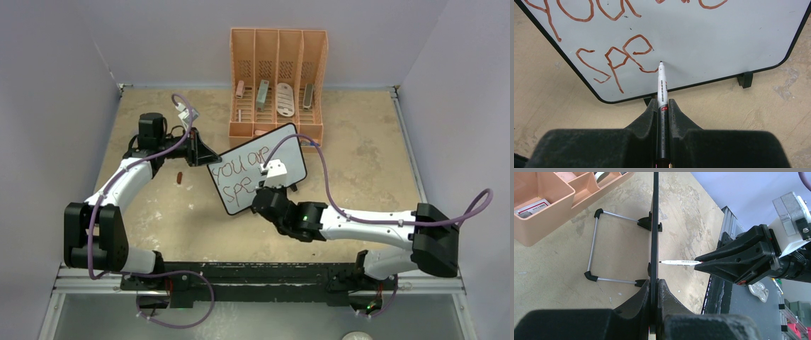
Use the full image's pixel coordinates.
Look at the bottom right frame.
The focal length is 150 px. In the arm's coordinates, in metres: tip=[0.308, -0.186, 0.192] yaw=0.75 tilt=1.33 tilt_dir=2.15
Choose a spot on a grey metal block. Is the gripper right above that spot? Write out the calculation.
Grey metal block: pixel (790, 207)
Spot straight below the gripper: (604, 304)
Error right in the image ≈ 0.126 m
Error up in the image ≈ 0.091 m
Image right, in the arm's axes = (cos(yaw), sin(yaw)) = (cos(0.75), sin(0.75)) = (0.732, 0.682)
Image up, in the arm's axes = (-sin(yaw), cos(yaw)) = (-0.682, 0.732)
Move = error right · image right + error up · image up = 0.126 · (0.732, 0.682) + 0.091 · (-0.682, 0.732) = (0.030, 0.153) m
Target = tip + move = (0.308, -0.186) + (0.030, 0.153) = (0.338, -0.033) m
Distance to move = √(0.030² + 0.153²) = 0.156 m
Lined up (within 0.02 m)? 0.156 ≥ 0.02, so no
